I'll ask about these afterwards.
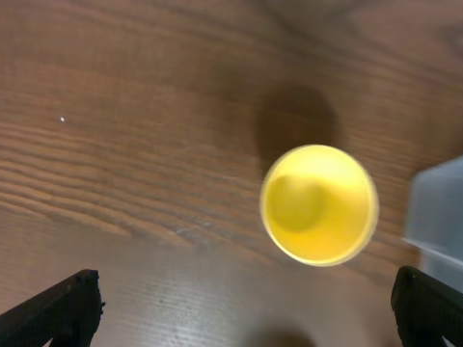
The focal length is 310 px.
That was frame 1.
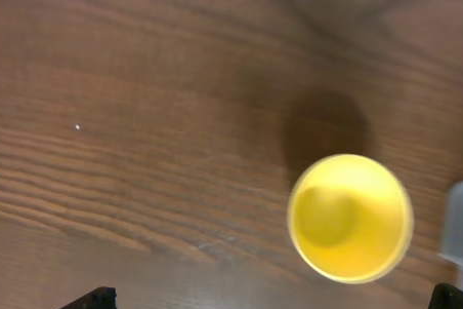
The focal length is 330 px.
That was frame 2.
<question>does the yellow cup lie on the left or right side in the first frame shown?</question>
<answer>right</answer>
